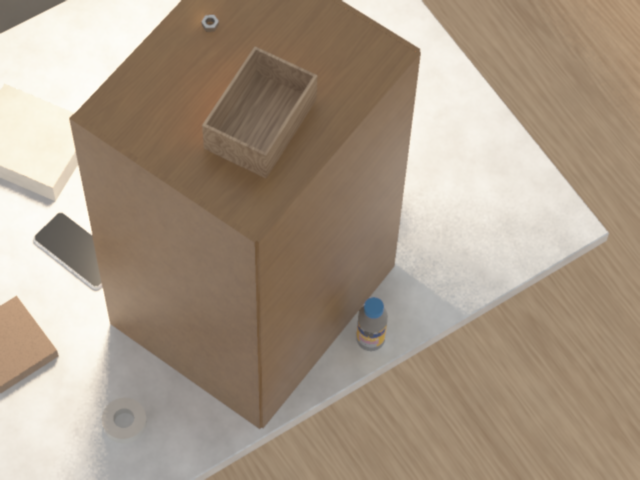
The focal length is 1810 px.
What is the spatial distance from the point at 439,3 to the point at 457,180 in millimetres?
1062

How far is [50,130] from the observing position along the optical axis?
2.96 meters

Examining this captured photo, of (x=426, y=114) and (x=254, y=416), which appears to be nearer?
(x=254, y=416)

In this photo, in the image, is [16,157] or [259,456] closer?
[16,157]

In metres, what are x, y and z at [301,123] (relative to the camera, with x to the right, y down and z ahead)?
(-0.024, -0.148, 2.306)

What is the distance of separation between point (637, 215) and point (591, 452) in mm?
535

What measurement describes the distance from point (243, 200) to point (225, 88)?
16.6 centimetres

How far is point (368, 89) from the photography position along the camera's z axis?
2331 mm

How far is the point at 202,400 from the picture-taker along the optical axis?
279.5 centimetres

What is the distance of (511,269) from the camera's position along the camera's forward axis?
291.0 centimetres

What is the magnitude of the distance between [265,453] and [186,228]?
1215 mm

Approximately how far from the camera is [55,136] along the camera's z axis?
2.96 m

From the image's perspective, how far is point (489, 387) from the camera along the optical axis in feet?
11.62

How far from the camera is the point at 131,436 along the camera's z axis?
108.09 inches

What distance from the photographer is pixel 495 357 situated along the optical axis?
11.718 ft

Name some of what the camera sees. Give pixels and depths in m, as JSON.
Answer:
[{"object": "phone", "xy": [70, 247], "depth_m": 2.904}, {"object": "bottle", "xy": [372, 325], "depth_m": 2.762}]

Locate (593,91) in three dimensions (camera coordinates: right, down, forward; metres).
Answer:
(0.583, -0.316, 3.862)
